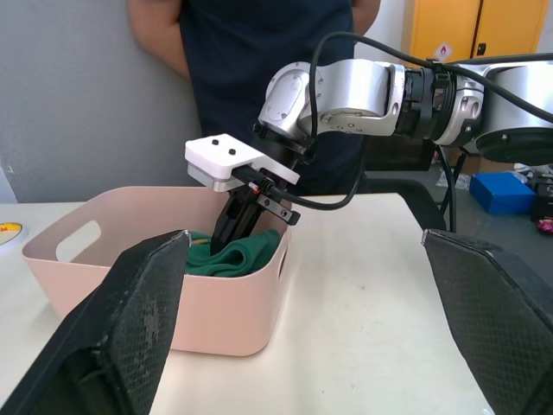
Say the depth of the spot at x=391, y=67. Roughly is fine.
About 0.29 m from the camera.

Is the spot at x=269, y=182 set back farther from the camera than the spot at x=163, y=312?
Yes.

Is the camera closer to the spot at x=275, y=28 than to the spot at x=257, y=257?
No.

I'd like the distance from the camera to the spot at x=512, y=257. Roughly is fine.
Approximately 0.07 m.

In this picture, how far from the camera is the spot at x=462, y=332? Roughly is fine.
Estimated at 0.08 m.

